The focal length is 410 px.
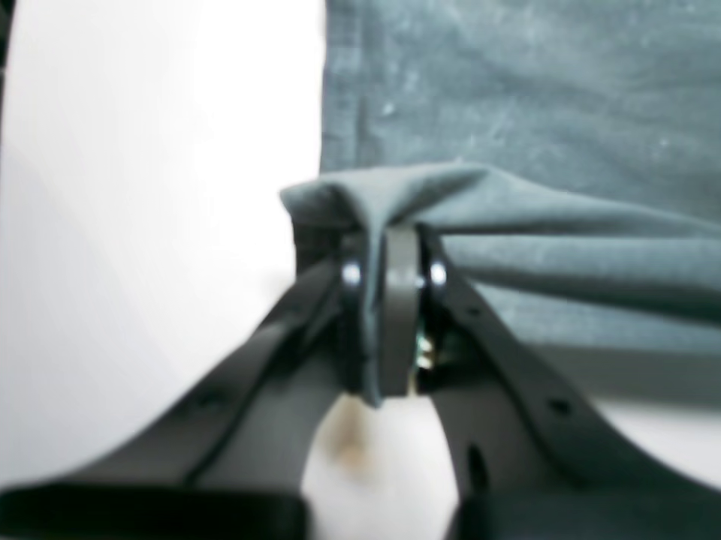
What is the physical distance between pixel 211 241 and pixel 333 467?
0.404 ft

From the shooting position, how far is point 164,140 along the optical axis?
8.40 inches

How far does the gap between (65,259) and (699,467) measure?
0.311 m

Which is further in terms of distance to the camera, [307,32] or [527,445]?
[307,32]

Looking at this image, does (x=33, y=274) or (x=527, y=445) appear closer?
(x=527, y=445)

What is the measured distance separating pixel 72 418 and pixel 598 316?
248 millimetres

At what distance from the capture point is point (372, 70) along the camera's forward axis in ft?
0.580

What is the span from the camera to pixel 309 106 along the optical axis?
0.201 metres

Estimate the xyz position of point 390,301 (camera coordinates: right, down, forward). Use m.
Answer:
(0.007, 0.007, 0.095)

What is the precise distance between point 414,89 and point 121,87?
0.509ft

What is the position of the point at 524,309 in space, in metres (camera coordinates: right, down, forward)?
(0.058, 0.014, 0.140)

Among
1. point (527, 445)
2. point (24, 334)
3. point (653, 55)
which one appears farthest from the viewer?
point (24, 334)

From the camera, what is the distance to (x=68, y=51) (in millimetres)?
226

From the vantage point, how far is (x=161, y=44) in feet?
0.712

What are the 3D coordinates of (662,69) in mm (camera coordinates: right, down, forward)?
(123, -82, 159)

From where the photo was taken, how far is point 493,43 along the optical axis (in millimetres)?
171

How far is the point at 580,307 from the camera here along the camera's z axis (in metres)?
0.138

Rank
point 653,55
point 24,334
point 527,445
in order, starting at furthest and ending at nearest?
1. point 24,334
2. point 653,55
3. point 527,445

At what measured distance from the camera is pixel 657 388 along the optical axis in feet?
0.530

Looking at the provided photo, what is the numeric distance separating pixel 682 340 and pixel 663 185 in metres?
0.062

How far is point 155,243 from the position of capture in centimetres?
21.1

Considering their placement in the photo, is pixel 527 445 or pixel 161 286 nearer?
pixel 527 445
